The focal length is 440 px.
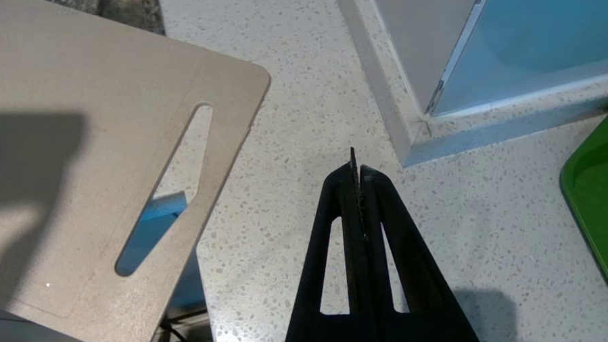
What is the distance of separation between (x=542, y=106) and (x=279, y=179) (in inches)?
8.84

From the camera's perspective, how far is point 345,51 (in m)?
0.404

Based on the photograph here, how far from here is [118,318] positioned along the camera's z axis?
11.83 inches

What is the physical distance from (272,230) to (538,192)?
0.227m

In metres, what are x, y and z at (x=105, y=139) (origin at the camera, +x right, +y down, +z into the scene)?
(-0.161, -0.025, 0.355)

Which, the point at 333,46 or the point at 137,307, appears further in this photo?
the point at 333,46

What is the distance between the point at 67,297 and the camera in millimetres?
301

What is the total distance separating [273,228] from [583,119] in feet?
0.994

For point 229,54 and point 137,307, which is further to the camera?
point 229,54

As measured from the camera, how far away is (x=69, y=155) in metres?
0.349

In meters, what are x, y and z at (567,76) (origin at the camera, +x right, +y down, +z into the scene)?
(0.215, -0.077, 0.348)

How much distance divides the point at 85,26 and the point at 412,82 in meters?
0.290

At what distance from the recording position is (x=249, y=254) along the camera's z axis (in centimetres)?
32.4

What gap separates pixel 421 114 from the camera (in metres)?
0.342

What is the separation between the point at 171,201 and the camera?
0.338 m

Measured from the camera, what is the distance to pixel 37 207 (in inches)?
12.94

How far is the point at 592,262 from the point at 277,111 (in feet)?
0.933

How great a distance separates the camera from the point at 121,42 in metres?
0.391

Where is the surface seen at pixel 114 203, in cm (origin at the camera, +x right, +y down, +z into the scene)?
(-14.5, 2.5, 33.4)

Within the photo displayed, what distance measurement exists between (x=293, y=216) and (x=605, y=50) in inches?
10.83
